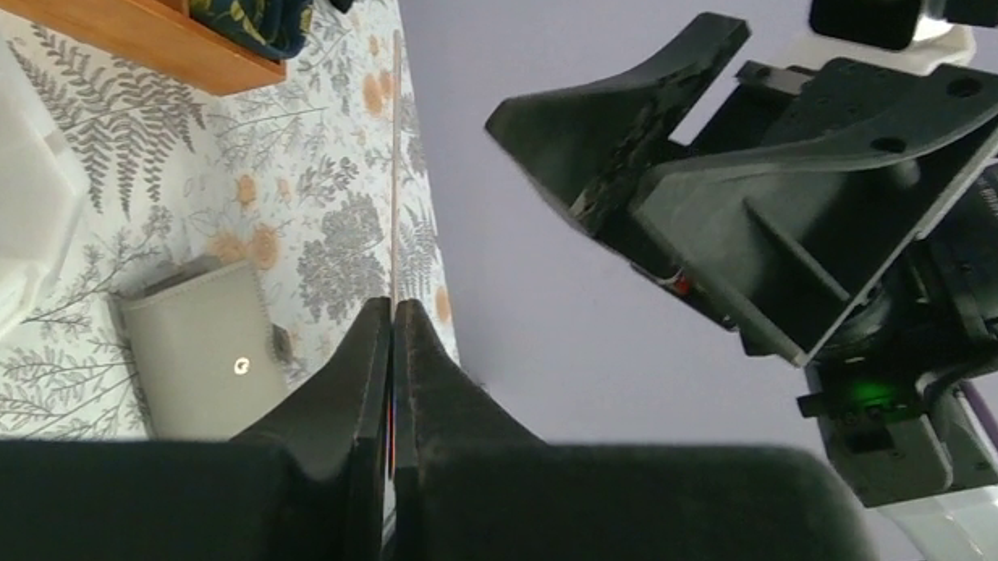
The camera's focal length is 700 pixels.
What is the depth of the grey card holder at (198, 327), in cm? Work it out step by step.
True size ≈ 7.4 cm
Edges: (138, 372), (274, 333)
Apparent size = √((274 − 138)² + (372 − 333)²) = 141 px
Depth = focal length × true size ÷ apparent size = 700 × 7.4 ÷ 141 = 36.7 cm
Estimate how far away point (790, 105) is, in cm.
24.2
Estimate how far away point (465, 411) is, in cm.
8.4
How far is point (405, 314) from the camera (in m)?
0.13
